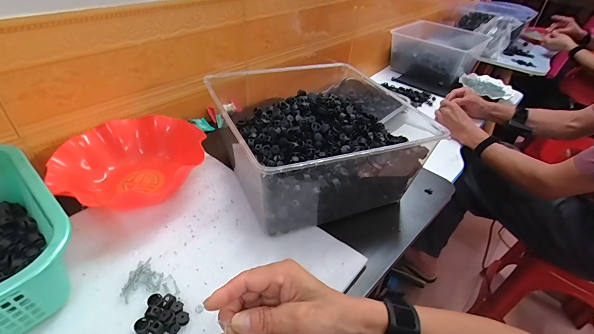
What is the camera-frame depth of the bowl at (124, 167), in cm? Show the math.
Edge pixels: (46, 162), (203, 161)
True size parallel to the image plane ~ 26.3 cm
Size in pixels = sqrt((203 - 46)**2 + (162 - 161)**2) = 157 px
Focal length ~ 320 px
Distance = focal length * true size / size in pixels = 320 * 26.3 / 157 = 53.6 cm
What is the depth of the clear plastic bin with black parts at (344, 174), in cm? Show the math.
Edge pixels: (221, 136), (448, 136)
True size parallel to the image plane ~ 39.0 cm
Size in pixels = 448 - 221 = 227 px
Distance = focal length * true size / size in pixels = 320 * 39.0 / 227 = 55.0 cm
